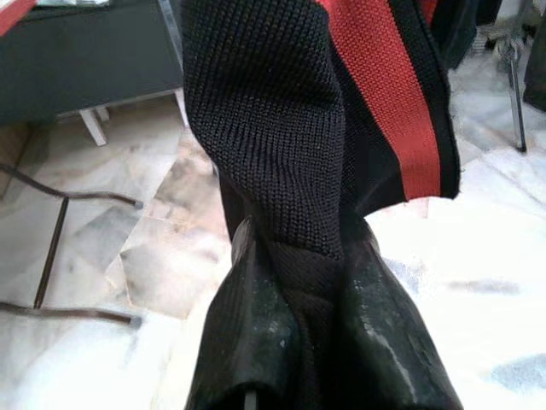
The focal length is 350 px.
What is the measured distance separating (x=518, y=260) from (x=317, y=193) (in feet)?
3.478

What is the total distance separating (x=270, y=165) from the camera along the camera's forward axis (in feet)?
0.210

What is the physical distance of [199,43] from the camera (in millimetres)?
62

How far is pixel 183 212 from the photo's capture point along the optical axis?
113.8 centimetres

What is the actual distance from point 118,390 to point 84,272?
1.224ft

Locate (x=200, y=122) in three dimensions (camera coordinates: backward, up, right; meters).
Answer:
(-0.066, 0.016, -0.014)

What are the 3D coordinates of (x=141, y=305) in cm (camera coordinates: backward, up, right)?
(-89.8, -26.3, -35.2)

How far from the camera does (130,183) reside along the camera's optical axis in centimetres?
126.4

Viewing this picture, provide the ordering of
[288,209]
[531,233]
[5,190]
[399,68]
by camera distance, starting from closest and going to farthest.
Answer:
[288,209]
[399,68]
[531,233]
[5,190]

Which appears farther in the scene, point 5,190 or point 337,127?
point 5,190

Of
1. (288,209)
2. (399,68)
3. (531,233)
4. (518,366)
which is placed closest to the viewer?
(288,209)

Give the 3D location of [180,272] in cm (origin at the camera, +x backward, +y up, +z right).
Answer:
(-96.4, -18.8, -26.7)

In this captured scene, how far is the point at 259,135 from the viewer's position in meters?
0.066

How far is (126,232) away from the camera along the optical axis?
3.565 feet

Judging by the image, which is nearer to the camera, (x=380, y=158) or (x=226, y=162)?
(x=226, y=162)

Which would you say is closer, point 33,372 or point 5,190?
point 33,372

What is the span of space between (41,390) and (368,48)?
99.2cm

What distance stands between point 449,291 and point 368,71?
0.910 meters

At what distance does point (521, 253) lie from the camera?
36.15 inches

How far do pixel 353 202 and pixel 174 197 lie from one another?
1.154m

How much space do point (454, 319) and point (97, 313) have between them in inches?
32.66

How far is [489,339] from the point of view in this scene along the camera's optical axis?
0.774 metres

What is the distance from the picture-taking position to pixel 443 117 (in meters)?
0.095
